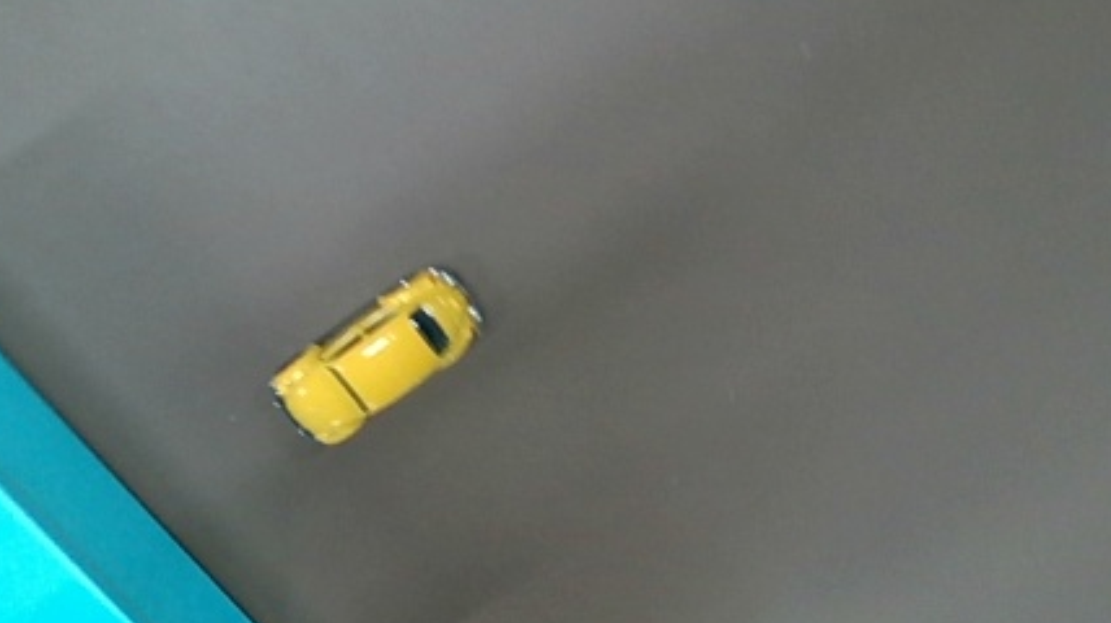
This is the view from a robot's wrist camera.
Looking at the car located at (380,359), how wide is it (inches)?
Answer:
About 1.7in.
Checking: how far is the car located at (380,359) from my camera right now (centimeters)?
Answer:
About 48.5cm.
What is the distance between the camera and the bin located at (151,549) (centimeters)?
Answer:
About 51.0cm.
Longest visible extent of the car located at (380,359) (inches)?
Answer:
About 4.2in.
